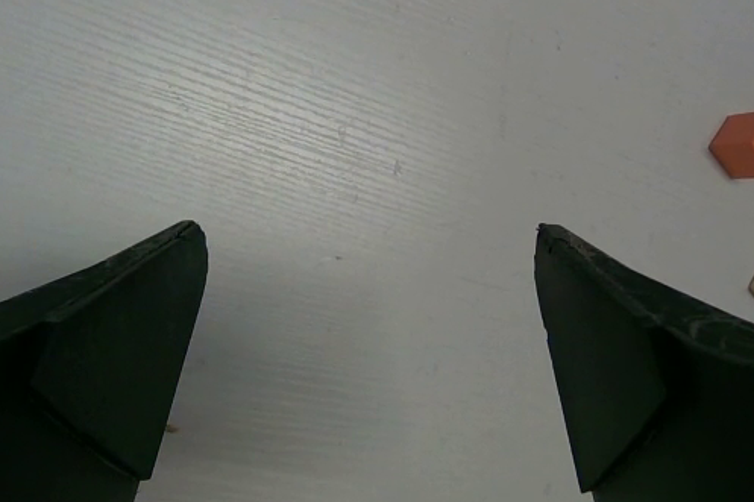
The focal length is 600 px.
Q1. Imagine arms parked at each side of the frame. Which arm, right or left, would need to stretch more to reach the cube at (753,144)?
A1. left

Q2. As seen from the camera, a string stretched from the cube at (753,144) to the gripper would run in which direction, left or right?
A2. left

